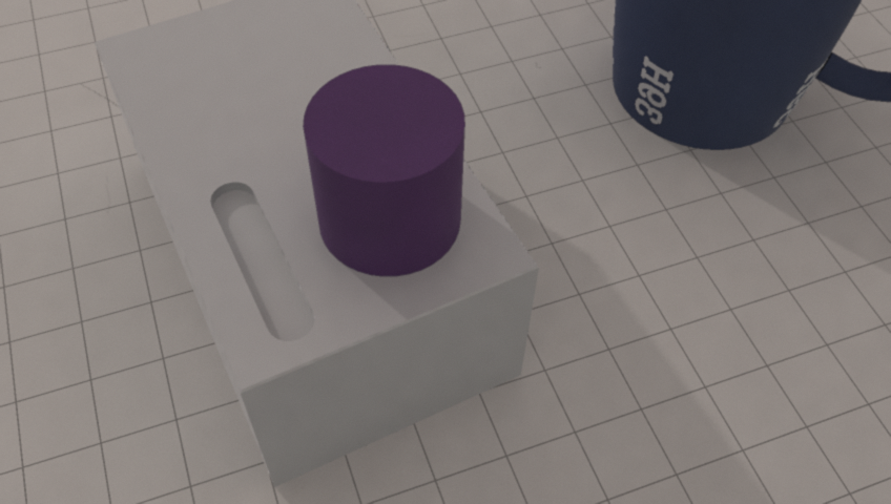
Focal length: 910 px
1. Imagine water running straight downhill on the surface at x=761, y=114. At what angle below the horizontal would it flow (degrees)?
83 deg
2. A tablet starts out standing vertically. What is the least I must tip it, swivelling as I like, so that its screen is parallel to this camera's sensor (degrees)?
54 deg
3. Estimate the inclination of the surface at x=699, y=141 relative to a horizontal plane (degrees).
81 deg
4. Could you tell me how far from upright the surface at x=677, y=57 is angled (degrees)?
5 deg
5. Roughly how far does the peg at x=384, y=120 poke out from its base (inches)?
1.4 in
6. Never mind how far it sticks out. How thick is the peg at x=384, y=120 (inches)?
1.4 in
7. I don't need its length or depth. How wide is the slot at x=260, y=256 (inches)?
0.4 in
